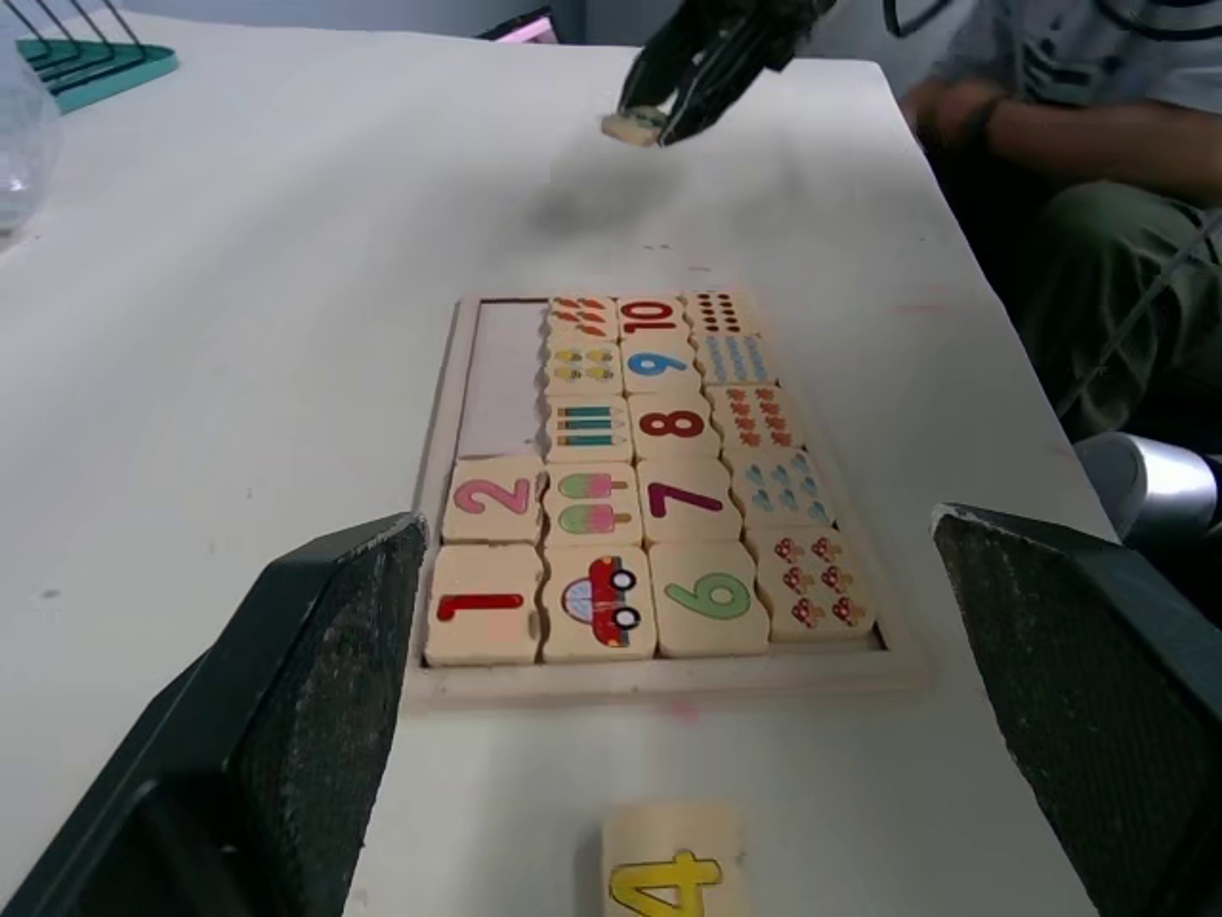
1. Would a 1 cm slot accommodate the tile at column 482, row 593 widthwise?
no
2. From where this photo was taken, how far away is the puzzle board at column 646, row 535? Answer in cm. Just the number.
20.8
